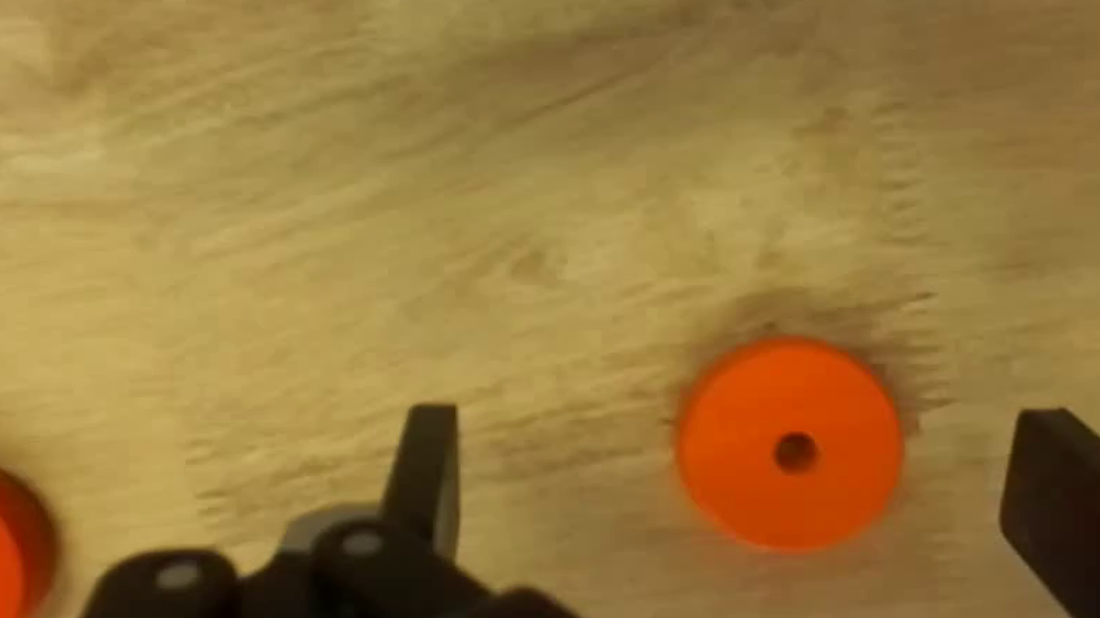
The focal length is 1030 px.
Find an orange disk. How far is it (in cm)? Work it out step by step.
Position in the image: (787, 426)
Edge pixels: (689, 394), (890, 495)
Size in the image = sqrt((890 - 689)^2 + (495 - 394)^2) = 225 px
Physical size: about 3.8 cm
Depth = focal length * physical size / size in the image = 1030 * 3.8 / 225 = 17.4 cm
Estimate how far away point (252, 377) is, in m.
0.189
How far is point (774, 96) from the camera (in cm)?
17.4
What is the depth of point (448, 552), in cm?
13.6
